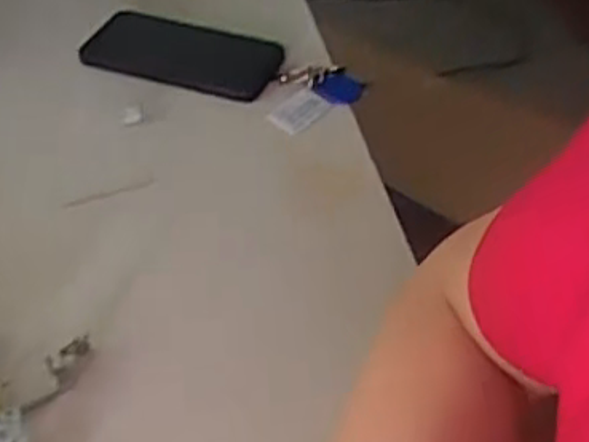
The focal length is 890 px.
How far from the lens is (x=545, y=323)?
0.35 m

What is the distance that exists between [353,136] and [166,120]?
173mm

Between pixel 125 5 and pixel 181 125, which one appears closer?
pixel 181 125

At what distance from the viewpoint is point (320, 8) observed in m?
2.39

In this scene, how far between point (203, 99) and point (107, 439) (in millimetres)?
303

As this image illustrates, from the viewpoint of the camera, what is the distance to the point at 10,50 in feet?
2.52

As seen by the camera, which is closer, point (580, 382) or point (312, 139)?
point (580, 382)

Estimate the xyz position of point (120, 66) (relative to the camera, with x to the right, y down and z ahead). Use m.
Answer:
(-0.147, -0.131, 0.757)

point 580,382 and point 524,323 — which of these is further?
point 524,323

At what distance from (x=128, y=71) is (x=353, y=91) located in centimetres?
19.1

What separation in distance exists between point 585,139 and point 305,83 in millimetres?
388

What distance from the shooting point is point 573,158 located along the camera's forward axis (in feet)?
1.20

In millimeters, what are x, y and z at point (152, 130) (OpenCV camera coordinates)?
(-118, -75, 741)

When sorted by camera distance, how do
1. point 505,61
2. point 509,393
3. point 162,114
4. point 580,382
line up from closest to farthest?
1. point 580,382
2. point 509,393
3. point 162,114
4. point 505,61

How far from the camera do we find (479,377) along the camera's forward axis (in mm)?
430

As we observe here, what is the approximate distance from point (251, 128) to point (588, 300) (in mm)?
397

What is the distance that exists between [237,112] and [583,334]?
41.5 cm

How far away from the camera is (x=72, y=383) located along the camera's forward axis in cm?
53.0

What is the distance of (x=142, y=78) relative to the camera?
73.5 centimetres

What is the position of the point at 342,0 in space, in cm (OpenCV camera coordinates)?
(13.9, -63.7, 256.5)

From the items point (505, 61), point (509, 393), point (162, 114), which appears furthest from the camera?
point (505, 61)

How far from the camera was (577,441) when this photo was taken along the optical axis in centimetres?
31.8

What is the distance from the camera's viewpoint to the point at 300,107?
0.71 meters
